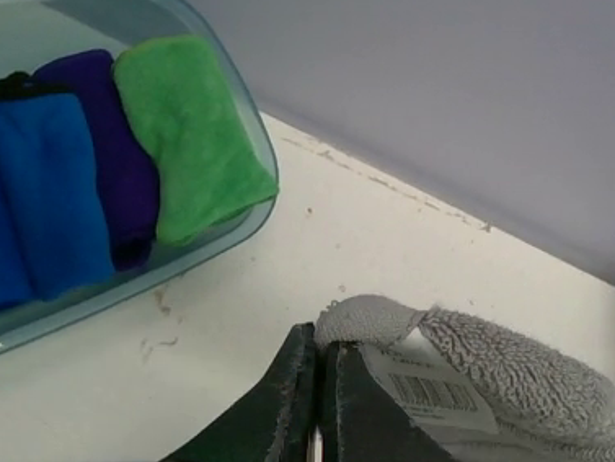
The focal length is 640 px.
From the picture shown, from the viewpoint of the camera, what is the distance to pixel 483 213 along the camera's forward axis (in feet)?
2.56

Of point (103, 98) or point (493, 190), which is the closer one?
point (103, 98)

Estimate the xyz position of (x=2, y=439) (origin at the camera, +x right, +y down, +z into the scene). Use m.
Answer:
(-0.213, 0.147, 0.465)

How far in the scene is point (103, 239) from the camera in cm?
46.0

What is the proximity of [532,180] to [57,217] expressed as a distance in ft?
1.69

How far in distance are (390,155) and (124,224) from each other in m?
0.35

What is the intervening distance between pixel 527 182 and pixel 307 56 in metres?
0.30

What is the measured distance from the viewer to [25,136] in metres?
0.45

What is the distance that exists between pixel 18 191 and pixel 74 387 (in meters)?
0.16

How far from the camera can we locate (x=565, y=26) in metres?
0.53

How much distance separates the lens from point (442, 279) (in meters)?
0.71

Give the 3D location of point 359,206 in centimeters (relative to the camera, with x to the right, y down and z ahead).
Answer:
(5.8, -2.7, 69.7)

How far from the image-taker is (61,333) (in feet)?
1.67

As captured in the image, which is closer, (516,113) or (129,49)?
(129,49)

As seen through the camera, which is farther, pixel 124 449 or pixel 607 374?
pixel 607 374

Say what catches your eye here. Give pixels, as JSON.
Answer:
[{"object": "grey towel", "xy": [568, 407]}]

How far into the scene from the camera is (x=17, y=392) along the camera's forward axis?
0.48 metres

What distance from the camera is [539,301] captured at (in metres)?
0.78
